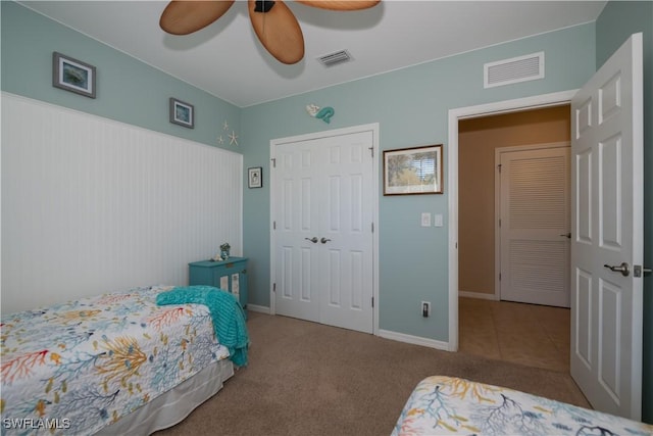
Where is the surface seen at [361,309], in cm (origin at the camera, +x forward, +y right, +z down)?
(291, 36, 94)

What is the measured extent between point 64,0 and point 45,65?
46 centimetres

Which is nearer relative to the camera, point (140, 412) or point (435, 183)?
point (140, 412)

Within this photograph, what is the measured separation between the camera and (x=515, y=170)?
398 cm

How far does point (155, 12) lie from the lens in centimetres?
197

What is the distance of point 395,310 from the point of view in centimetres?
275

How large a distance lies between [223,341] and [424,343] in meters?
1.76

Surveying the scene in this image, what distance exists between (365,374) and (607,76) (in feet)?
7.79

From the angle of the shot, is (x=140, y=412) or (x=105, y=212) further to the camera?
(x=105, y=212)

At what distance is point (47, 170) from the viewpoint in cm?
198

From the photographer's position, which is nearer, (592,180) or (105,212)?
(592,180)

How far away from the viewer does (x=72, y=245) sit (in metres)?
2.11

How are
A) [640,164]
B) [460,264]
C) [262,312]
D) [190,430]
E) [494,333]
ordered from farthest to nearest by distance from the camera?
[460,264], [262,312], [494,333], [190,430], [640,164]

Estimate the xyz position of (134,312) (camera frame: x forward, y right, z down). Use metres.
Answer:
(1.70, -1.15, 0.57)

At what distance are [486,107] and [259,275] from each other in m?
2.93

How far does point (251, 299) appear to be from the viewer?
3.58m

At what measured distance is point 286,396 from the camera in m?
1.85

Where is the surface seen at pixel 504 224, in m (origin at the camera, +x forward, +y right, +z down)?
(4.05, 2.53, 0.09)

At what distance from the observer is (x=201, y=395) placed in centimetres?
178

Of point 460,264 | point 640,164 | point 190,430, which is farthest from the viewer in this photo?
point 460,264

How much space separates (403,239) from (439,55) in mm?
1660

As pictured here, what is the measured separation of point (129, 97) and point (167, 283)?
172cm

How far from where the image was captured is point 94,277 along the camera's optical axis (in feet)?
7.31
